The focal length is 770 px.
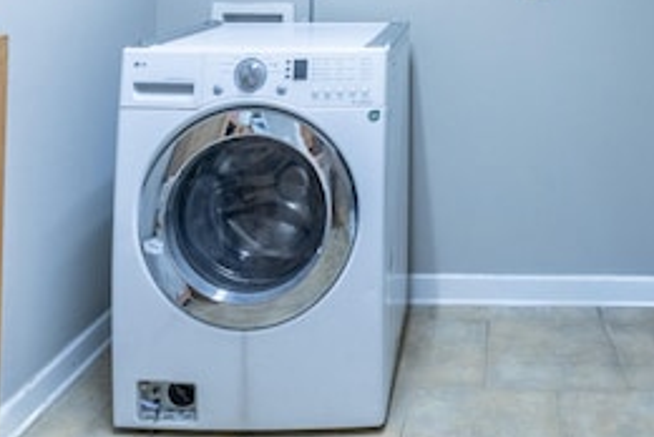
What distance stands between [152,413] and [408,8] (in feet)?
4.92

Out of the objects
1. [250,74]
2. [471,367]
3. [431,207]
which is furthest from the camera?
[431,207]

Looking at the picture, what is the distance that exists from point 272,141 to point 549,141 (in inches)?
45.8

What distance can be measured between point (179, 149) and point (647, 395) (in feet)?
4.64

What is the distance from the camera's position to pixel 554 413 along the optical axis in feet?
6.82

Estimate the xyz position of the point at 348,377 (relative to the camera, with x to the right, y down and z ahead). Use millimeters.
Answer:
(69, 391, 2054)

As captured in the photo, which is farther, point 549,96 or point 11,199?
point 549,96

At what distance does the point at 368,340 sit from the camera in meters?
2.03

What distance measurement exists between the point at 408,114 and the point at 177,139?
3.09 feet

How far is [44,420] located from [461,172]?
4.75 ft

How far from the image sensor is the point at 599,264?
8.98ft

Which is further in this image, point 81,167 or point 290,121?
point 81,167

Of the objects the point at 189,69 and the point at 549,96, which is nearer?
the point at 189,69

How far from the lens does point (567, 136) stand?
2.67 metres

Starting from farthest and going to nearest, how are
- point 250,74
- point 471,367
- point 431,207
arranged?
point 431,207
point 471,367
point 250,74

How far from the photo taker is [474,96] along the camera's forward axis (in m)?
2.72

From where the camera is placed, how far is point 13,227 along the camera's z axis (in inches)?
85.0

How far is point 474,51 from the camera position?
2.68m

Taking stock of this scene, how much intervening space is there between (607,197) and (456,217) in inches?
21.9

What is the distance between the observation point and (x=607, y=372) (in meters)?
2.26

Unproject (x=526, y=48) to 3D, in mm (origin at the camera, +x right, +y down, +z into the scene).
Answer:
(709, -603, 2636)

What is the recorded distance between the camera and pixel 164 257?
2080 millimetres

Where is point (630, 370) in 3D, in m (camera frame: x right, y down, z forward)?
(0.90, 0.46, 2.26)
